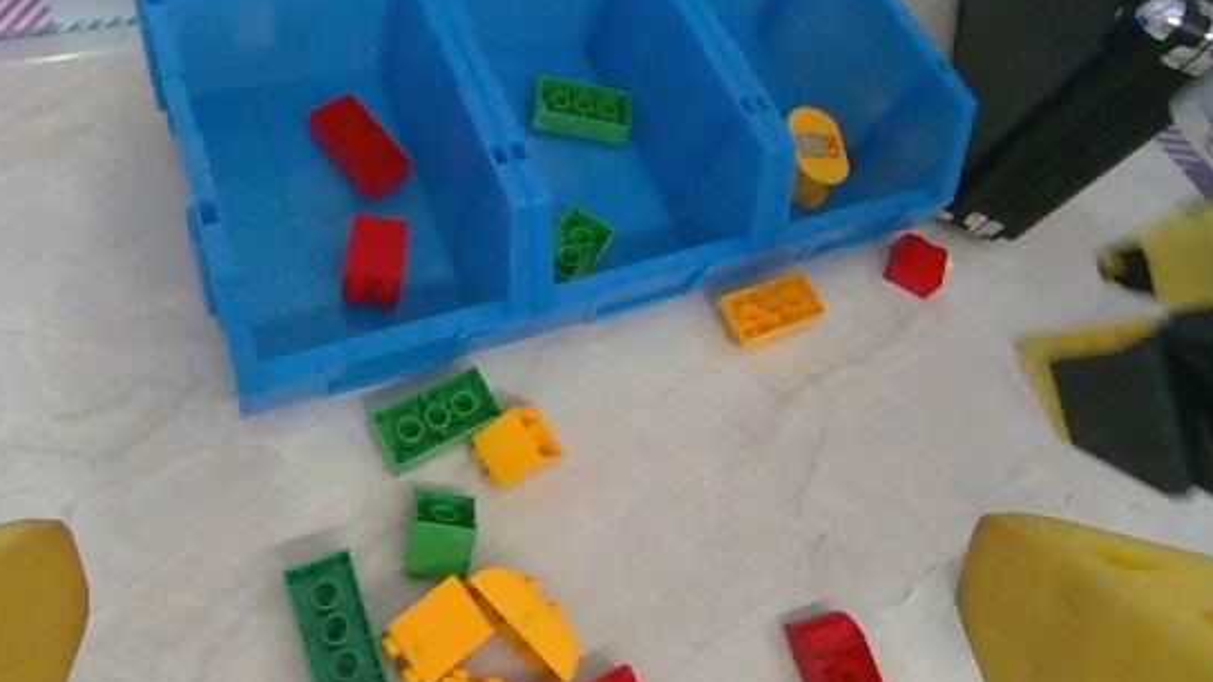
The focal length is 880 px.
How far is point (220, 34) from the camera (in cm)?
51.6
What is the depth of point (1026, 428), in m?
0.56
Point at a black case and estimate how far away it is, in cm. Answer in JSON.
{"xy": [1084, 30], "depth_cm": 51.3}
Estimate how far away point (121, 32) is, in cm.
58.3
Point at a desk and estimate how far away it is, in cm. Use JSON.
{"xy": [34, 365], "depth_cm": 44.8}
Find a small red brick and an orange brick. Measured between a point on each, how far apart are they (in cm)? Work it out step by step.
Small red brick: at (914, 264), depth ≈ 58.7 cm
Orange brick: at (771, 305), depth ≈ 54.2 cm
Difference across the image ≈ 11.2 cm
Depth difference = 58.7 - 54.2 = 4.5 cm
Total distance = √(difference across the image² + depth difference²) = √(11.2² + 4.5²) = 12.1 cm
